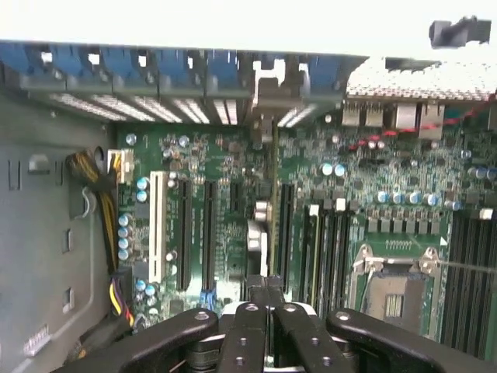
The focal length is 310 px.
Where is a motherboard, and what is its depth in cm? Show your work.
Position in the image: (345, 215)
Endpoints: (119, 212), (451, 225)
Size in pixels = √((451 − 119)² + (225 − 212)²) = 332 px
Actual size ≈ 27.4 cm
Depth = focal length × actual size ÷ size in pixels = 310 × 27.4 ÷ 332 = 25.6 cm
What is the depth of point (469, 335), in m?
0.260
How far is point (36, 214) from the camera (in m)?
0.160
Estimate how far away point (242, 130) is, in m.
0.243
